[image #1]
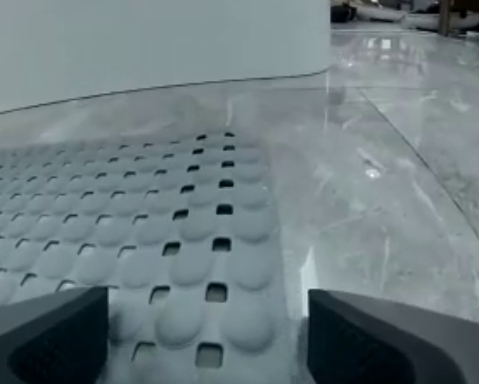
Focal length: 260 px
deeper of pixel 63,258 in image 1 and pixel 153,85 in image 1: pixel 153,85 in image 1
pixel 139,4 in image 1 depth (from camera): 333 millimeters
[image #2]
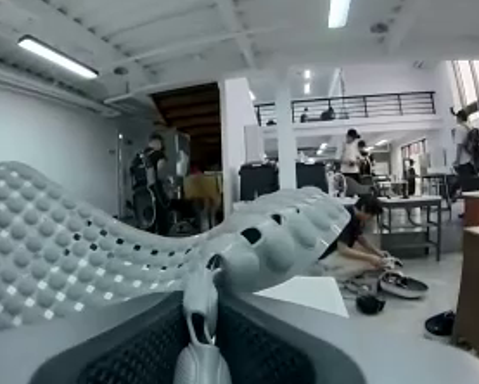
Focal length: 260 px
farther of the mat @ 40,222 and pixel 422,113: pixel 422,113
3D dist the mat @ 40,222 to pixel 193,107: 4482 millimeters
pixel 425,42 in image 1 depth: 759 millimeters
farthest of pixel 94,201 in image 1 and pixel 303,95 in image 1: pixel 303,95 in image 1
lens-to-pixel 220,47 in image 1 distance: 376 millimeters
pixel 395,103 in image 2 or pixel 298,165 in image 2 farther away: pixel 395,103 in image 2
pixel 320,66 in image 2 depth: 3315 millimeters
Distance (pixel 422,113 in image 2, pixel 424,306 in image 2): 5778 millimeters
